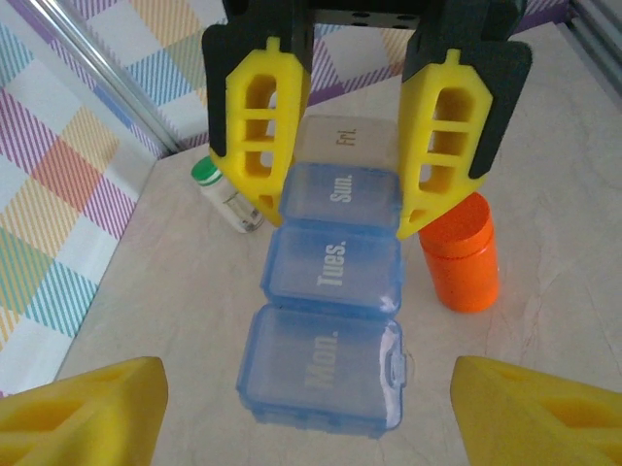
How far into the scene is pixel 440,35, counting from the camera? 9.7 centimeters.
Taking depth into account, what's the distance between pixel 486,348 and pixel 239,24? 30.2 centimeters.
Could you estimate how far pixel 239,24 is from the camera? 10.2 centimeters.
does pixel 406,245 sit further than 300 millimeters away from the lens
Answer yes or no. Yes.
